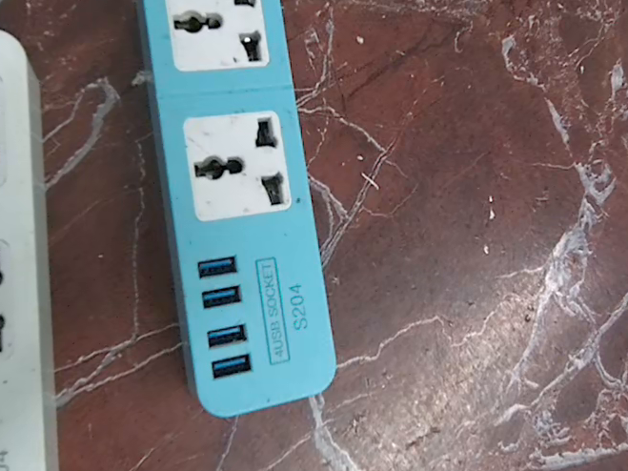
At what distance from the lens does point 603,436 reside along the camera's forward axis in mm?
290

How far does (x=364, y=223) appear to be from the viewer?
0.883 feet

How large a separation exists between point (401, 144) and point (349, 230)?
0.143 feet

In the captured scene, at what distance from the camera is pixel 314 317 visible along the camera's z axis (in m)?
0.228

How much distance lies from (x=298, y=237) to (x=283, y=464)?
0.084 m

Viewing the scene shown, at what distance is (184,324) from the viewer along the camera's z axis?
0.748ft

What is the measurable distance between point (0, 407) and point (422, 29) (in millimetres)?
215

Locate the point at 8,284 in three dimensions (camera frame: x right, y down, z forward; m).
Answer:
(-0.093, 0.014, 0.203)

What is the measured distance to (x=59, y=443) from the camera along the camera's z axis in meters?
0.231

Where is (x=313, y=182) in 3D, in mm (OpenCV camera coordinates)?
(0, -21, 265)

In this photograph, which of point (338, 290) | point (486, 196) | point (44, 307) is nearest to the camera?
point (44, 307)

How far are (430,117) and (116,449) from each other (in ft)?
0.582

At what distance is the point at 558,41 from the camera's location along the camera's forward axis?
1.002 ft

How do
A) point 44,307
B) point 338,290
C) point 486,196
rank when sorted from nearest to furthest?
1. point 44,307
2. point 338,290
3. point 486,196

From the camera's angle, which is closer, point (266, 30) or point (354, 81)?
point (266, 30)

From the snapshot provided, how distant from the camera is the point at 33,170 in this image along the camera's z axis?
0.213 meters

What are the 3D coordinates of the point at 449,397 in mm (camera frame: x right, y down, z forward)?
(58, 63, 272)

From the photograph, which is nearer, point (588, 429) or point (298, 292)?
point (298, 292)

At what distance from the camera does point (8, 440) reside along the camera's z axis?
0.199 meters

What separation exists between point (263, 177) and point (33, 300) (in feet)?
0.269

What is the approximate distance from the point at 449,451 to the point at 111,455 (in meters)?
0.133

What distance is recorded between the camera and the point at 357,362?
26.3 cm

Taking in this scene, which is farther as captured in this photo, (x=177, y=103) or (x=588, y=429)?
(x=588, y=429)
